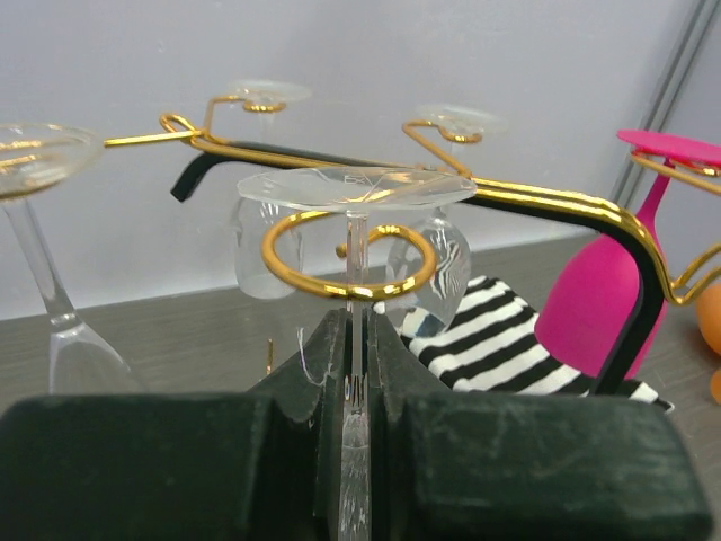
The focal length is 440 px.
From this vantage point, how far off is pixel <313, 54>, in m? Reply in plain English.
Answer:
The estimated depth of pixel <313, 54> from the camera is 0.505 m.
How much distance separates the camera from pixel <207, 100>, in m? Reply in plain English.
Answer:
The distance from the camera to pixel <207, 100> comes out to 0.487 m.
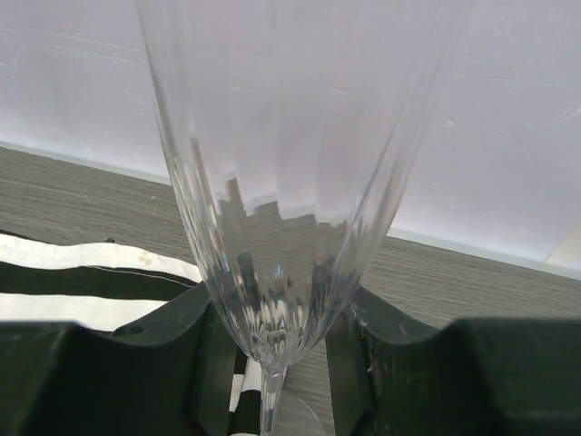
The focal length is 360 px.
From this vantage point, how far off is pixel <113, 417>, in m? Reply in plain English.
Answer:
The estimated depth of pixel <113, 417> from the camera is 0.036 m.
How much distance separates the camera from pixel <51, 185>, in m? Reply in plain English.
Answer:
The distance from the camera to pixel <51, 185> comes out to 0.283 m.
